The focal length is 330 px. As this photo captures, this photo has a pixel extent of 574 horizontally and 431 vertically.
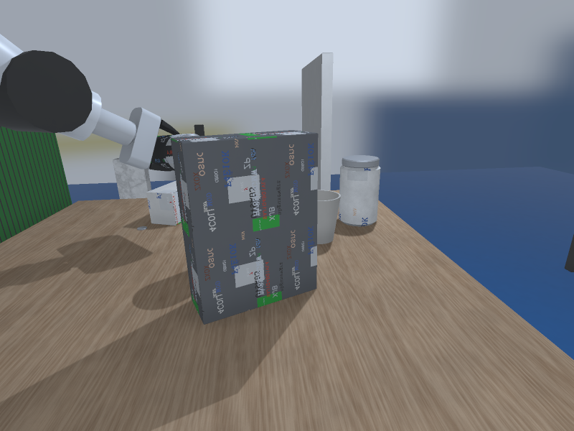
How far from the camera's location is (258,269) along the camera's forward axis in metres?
0.415

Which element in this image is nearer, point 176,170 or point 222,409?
point 222,409

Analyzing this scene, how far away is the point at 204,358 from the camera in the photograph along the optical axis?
34.7 centimetres

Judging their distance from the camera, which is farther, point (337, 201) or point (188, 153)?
point (337, 201)

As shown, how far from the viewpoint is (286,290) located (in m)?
0.445

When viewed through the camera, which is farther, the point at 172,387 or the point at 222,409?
the point at 172,387

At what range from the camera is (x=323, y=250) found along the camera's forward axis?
59.3 cm

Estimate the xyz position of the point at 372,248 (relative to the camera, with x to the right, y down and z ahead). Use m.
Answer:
(0.152, 0.060, 0.594)

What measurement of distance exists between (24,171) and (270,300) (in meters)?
0.704

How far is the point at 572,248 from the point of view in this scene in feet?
6.963

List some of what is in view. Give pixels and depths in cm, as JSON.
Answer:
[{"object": "box", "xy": [247, 218], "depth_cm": 38.8}, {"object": "jar", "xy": [359, 189], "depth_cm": 67.0}]

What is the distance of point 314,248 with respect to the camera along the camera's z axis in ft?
1.471

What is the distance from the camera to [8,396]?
0.307m

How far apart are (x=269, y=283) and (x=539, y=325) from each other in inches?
71.73

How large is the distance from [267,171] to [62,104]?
28.5 cm

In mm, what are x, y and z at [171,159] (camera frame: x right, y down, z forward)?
(-201, -97, 579)

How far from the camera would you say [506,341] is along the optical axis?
36.2 centimetres

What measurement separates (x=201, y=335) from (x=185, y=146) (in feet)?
0.697
